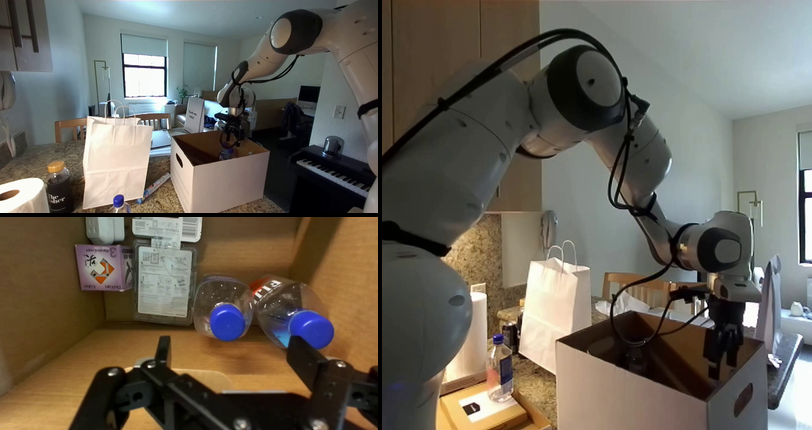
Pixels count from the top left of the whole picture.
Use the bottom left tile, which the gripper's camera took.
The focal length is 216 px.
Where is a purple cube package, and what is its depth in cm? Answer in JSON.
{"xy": [99, 267], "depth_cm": 29.3}
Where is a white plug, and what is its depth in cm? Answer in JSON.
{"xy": [101, 229], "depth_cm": 28.3}
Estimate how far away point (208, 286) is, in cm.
22.8
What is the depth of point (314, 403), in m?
0.08
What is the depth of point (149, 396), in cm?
11.6
